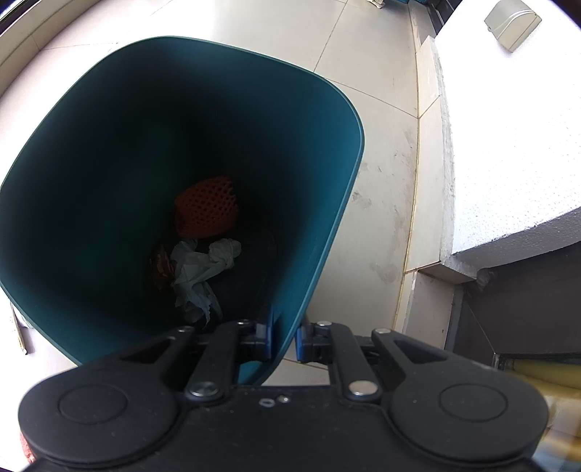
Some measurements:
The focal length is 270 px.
<question>I'd like the distance from the camera to point (103,94). (in centimetres) Just the number.</question>
<answer>16.1</answer>
<question>Looking at this photo, is point (192,285) or point (341,375) farther from where the picture was taken?</question>
<answer>point (192,285)</answer>
<question>Estimate how far from the lens point (333,285) is. (in centimetres) Just the number.</question>
<answer>42.8</answer>
<question>Depth-wise, point (130,116) or point (310,409): which comes first?</question>
<answer>point (310,409)</answer>
<question>Looking at this photo, what's the depth of point (468,49)? (in centimetres) Just the number.</question>
<answer>37.5</answer>
<question>What's the 3D distance point (310,409) to point (333,285)? (in centimetres) Just the number.</question>
<answer>38.3</answer>
<question>How far would I have to move to get from point (130,116) to point (468,49) in a straight line? (in centimetres) Just the number.</question>
<answer>65.3</answer>
